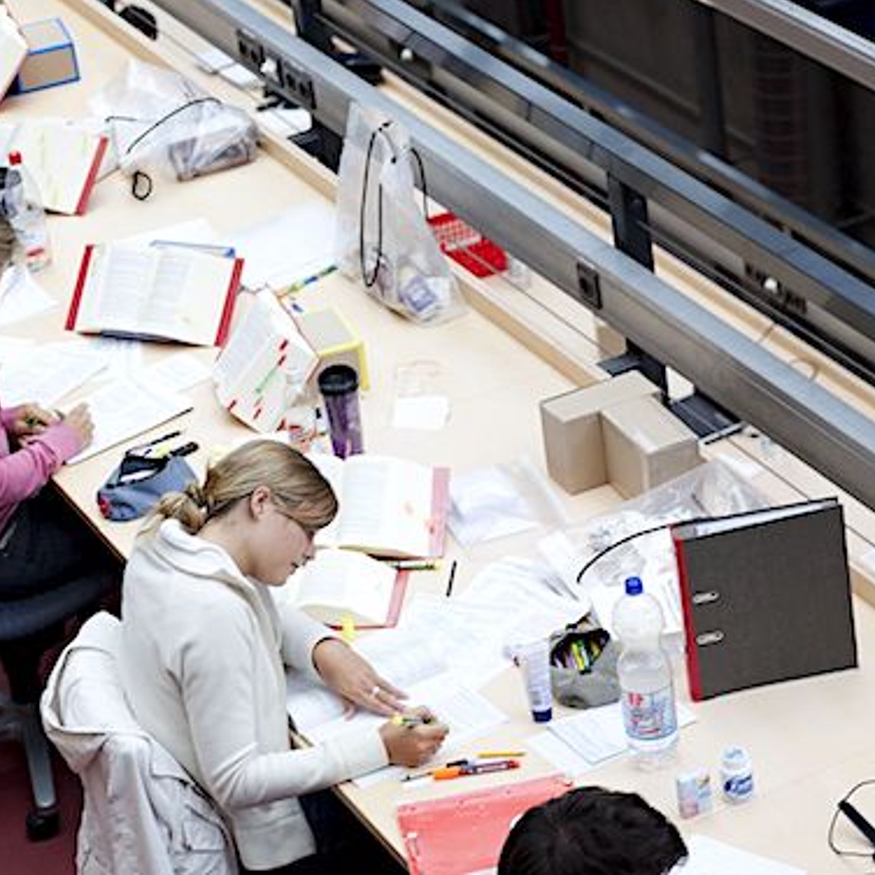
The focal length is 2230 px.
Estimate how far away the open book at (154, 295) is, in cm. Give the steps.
Edges: (74, 284), (236, 301)
Physical size ~ 33.7 cm
Apparent size = sqrt((236 - 74)**2 + (301 - 284)**2) = 163 px
Depth = focal length * physical size / apparent size = 2230 * 33.7 / 163 = 461.0 cm
